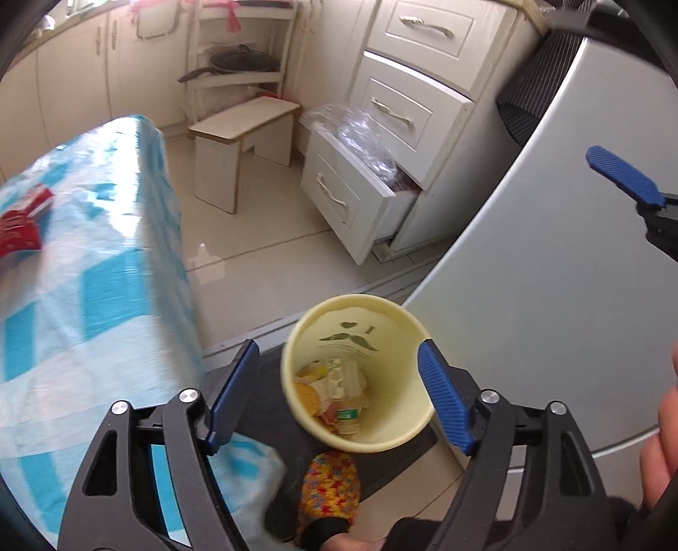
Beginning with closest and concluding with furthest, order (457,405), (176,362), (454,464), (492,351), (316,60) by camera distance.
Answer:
(457,405)
(176,362)
(492,351)
(454,464)
(316,60)

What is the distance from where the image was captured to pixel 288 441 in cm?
42.9

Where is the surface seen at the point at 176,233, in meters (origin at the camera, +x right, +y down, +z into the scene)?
(-0.333, -0.087, 0.465)

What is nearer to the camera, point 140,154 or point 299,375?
point 140,154

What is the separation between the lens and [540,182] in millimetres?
192

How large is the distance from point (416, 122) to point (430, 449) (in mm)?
704

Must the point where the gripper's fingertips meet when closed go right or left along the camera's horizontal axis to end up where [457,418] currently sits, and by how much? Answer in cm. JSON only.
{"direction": "right", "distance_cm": 3.8}

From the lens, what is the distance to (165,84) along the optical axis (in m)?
0.679

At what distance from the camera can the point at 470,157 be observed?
0.452 metres

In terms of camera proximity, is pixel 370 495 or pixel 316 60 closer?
pixel 370 495

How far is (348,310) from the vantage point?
0.385m

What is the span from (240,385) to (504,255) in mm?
294

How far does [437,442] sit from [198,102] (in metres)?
1.294

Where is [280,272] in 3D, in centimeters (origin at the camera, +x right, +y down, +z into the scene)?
(-14.6, -0.9, 66.2)

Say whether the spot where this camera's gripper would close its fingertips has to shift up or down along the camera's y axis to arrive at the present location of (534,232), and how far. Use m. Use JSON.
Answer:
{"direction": "up", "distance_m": 0.081}

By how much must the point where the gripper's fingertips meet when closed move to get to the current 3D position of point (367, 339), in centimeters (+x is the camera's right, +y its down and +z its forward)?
(5.4, 7.8, 32.3)

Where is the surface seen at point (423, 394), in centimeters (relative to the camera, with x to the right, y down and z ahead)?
(12.3, 16.9, 33.1)

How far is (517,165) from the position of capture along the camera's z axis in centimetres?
20.7

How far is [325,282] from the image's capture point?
680 mm

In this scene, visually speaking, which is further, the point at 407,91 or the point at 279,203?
the point at 279,203

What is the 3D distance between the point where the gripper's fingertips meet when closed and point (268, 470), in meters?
0.159

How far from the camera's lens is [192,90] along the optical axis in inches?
25.61

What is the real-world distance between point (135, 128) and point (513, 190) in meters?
0.468

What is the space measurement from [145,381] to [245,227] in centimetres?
67.4

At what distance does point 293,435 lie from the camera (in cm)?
44.0

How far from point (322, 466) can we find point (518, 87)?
75.8cm

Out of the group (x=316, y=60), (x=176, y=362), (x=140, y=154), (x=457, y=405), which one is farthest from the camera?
(x=316, y=60)
